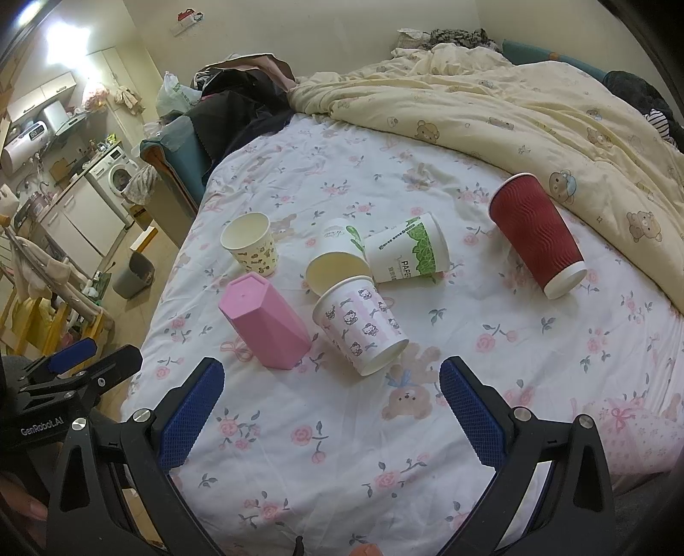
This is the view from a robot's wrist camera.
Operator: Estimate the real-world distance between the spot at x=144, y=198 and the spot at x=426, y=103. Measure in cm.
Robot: about 88.0cm
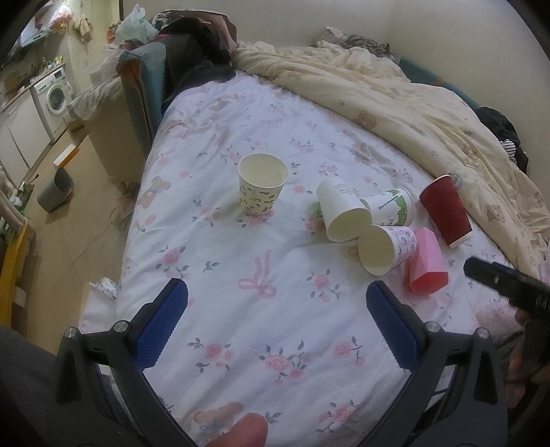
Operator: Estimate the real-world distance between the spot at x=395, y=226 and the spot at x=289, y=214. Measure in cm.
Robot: about 16.9cm
